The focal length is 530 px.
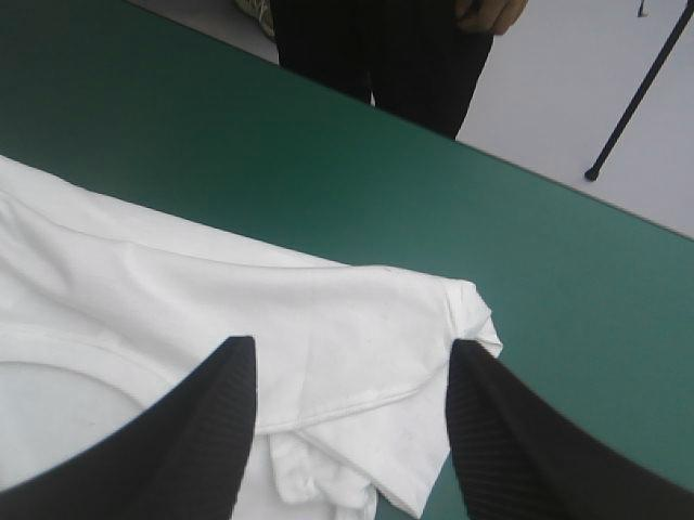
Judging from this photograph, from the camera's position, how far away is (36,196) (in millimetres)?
404

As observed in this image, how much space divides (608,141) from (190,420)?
1467 mm

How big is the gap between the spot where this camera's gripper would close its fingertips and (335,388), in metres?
0.259

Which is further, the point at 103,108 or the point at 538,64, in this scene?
the point at 538,64

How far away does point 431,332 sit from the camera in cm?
38.7

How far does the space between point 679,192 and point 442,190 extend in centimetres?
126.9

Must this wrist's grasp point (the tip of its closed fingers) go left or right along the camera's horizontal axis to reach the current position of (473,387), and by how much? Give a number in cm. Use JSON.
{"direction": "right", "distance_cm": 2.2}

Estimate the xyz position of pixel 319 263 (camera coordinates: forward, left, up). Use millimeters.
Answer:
(412, 20, -22)

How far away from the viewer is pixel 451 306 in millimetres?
397

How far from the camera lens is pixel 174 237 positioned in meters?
0.407

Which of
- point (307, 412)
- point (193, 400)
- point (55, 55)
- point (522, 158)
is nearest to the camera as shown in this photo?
point (193, 400)

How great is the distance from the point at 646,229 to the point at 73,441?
0.458m

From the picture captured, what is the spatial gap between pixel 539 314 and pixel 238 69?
334mm

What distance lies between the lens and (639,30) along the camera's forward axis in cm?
167.7

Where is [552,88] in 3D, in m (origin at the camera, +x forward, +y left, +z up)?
(1.554, -0.595, 0.423)

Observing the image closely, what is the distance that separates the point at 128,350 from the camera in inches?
14.77

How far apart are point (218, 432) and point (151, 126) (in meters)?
0.413

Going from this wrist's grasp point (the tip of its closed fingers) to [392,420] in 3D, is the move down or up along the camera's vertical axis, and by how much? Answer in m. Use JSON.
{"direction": "down", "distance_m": 0.093}

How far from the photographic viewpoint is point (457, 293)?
1.329 ft

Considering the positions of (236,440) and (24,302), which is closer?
(236,440)

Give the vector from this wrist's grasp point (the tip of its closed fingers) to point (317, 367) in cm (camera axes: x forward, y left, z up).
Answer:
(25.1, 2.1, -6.0)

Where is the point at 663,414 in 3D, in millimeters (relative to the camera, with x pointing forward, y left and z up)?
(385, -226, -128)

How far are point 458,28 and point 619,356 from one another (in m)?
0.423

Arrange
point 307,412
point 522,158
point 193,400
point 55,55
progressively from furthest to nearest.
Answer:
point 522,158 > point 55,55 > point 307,412 > point 193,400

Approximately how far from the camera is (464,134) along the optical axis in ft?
4.805

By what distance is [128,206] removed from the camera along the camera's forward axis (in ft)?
1.371
